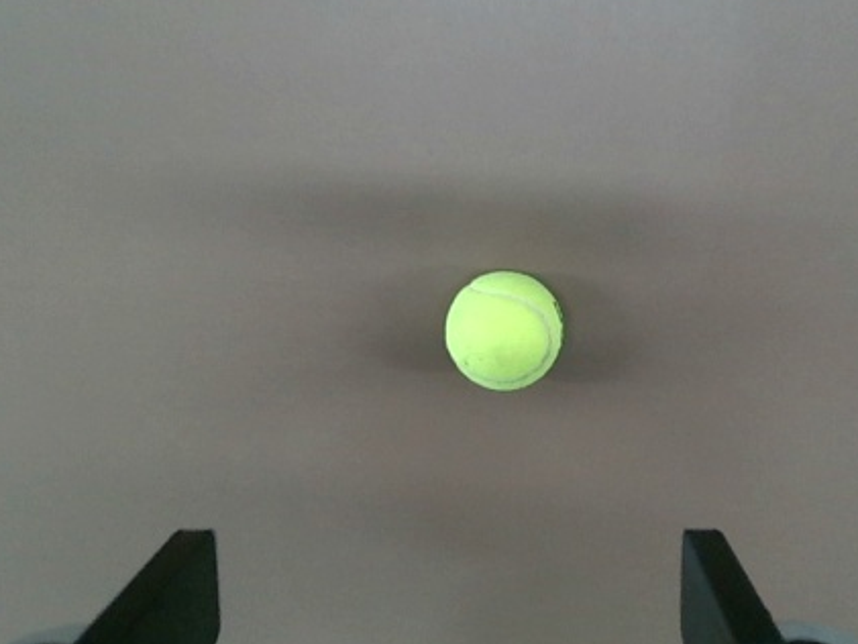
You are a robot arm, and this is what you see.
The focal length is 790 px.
Q: Tell me the sideways distance I'd have to cover to line up with the yellow-green tennis ball. Reply in plain English.
A: Something like 1.3 centimeters to the right.
Q: Does the TCP fall short of the yellow-green tennis ball after 60 centimeters along its heading? Write 1 for yes and 0 for no.
A: 0
